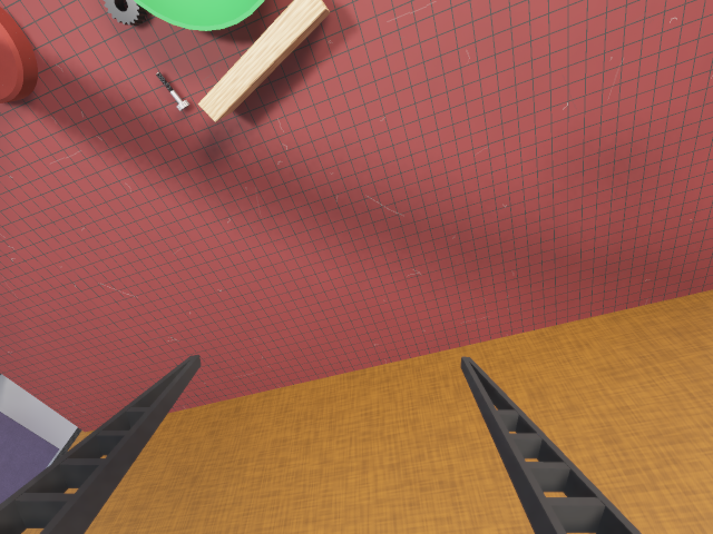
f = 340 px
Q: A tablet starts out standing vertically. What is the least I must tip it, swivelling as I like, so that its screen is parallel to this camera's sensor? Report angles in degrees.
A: 56°
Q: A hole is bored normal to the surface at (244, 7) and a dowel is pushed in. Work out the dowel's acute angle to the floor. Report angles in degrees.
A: 32°
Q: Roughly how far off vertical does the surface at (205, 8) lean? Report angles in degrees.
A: 40°
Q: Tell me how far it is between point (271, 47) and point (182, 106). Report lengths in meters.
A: 0.120 m
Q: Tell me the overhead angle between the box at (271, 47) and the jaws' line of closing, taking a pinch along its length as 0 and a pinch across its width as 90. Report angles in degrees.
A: 38°
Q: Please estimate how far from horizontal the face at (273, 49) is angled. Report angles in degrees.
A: 1°
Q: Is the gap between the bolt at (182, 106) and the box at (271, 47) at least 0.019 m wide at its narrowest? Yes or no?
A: Yes
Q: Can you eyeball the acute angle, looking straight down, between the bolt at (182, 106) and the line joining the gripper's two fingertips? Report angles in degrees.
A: 60°
